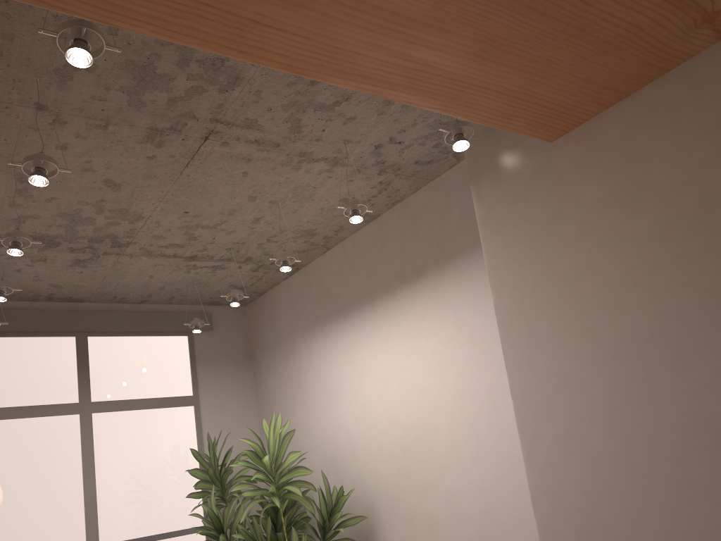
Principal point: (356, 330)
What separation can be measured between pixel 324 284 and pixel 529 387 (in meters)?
2.90

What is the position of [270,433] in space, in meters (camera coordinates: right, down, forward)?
(-0.63, 0.75, 4.56)

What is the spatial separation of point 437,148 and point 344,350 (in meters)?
1.88

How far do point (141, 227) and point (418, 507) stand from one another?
2671mm

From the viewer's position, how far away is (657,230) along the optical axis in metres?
2.12

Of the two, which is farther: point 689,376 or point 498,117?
point 498,117

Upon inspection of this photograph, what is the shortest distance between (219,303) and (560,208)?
4.43 metres

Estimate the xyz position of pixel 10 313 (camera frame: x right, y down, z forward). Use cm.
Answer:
(-290, -14, 522)

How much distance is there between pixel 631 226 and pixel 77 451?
15.6 ft

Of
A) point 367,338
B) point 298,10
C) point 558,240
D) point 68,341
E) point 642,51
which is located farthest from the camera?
point 68,341

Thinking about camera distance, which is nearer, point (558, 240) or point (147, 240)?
point (558, 240)

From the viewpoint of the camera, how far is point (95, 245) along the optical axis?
14.4ft

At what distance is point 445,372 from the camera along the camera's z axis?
13.2 feet

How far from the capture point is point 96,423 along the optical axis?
542 centimetres

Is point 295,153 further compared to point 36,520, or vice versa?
point 36,520

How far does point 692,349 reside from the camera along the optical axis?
6.64ft

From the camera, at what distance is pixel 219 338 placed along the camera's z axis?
6.27m

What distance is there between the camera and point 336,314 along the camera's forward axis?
16.7 ft

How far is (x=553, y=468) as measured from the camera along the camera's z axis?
2.47 meters

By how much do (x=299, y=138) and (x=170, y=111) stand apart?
2.30 ft

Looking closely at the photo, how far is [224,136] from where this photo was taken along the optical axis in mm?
3220

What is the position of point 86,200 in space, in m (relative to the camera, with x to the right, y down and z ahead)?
(-1.60, -0.78, 3.70)

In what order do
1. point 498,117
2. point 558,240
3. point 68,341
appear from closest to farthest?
point 498,117
point 558,240
point 68,341
